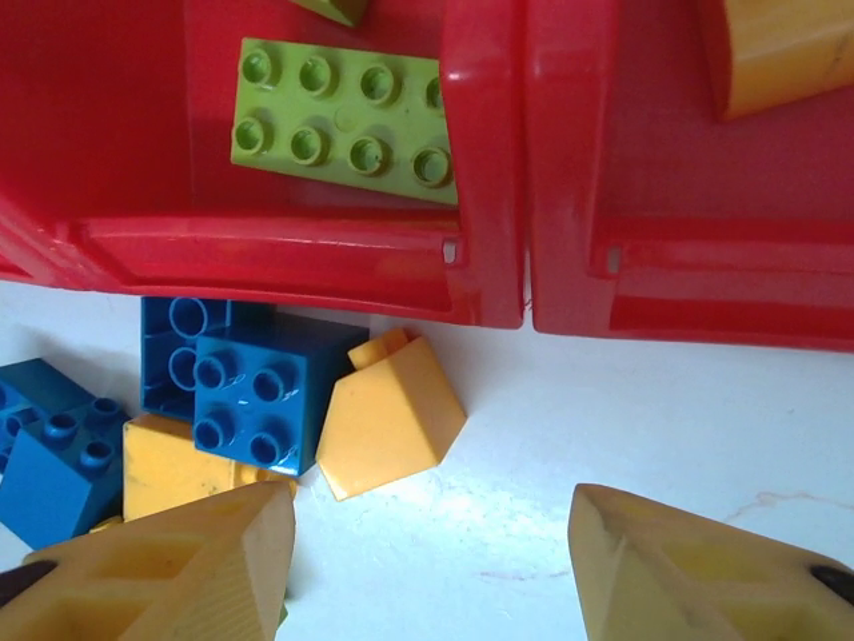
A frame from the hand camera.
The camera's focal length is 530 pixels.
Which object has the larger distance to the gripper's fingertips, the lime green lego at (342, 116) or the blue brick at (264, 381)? lime green lego
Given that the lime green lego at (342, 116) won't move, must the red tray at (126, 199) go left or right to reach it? right
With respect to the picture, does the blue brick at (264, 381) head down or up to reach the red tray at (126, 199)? up
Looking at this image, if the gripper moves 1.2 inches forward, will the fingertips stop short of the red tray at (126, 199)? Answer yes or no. yes
